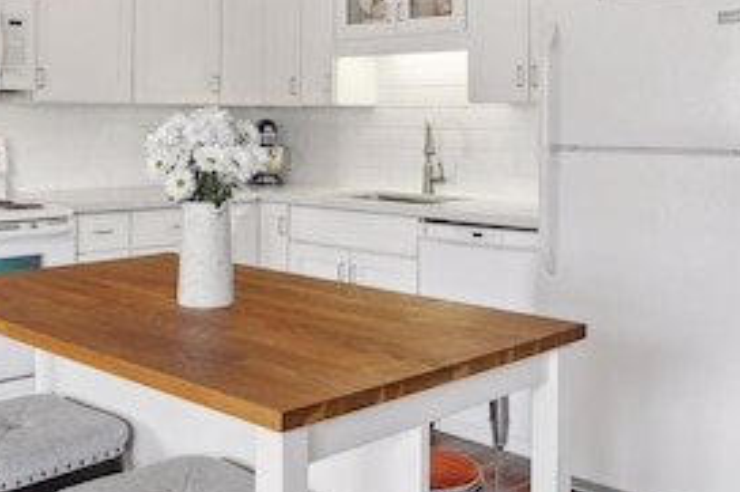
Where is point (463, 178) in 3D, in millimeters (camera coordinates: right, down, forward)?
(418, -321, 4655)

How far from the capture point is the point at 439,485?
1.98 m

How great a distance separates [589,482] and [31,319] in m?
2.22

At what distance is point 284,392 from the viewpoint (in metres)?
1.43

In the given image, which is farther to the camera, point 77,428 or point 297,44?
point 297,44

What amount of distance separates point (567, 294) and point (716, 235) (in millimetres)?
526

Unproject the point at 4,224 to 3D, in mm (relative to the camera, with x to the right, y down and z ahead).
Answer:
(-1388, -77, 3625)

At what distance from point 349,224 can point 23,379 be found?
1483mm

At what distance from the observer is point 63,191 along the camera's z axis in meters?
4.56

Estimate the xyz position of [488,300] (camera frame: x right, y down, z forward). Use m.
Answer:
(0.42, 0.19, 3.77)

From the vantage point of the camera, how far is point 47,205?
3.96m

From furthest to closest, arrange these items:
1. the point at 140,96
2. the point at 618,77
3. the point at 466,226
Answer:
the point at 140,96 > the point at 466,226 > the point at 618,77

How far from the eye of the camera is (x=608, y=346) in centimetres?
337

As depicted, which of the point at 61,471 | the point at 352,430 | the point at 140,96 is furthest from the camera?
the point at 140,96

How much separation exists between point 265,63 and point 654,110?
2.39m

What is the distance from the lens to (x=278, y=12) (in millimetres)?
4953

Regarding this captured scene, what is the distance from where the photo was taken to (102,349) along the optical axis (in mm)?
1651

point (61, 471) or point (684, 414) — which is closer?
point (61, 471)

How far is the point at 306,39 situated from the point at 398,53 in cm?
59

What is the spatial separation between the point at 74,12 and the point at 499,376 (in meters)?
3.08

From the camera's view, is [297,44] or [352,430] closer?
[352,430]

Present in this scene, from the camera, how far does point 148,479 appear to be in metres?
1.79

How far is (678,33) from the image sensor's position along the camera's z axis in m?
3.10
